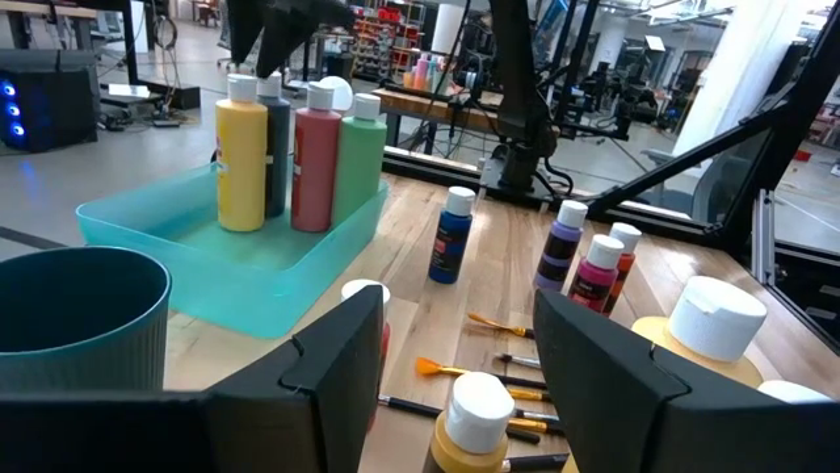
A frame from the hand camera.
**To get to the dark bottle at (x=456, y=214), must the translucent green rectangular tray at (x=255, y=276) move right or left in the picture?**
right

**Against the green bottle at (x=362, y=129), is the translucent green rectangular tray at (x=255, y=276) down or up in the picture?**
down

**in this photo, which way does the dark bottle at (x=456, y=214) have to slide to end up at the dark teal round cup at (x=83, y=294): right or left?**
left

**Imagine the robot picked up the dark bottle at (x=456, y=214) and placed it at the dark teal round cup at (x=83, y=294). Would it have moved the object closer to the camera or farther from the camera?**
closer

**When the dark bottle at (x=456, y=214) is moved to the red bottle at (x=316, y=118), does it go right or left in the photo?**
left

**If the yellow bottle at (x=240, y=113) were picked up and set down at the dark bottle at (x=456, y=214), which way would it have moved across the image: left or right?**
right

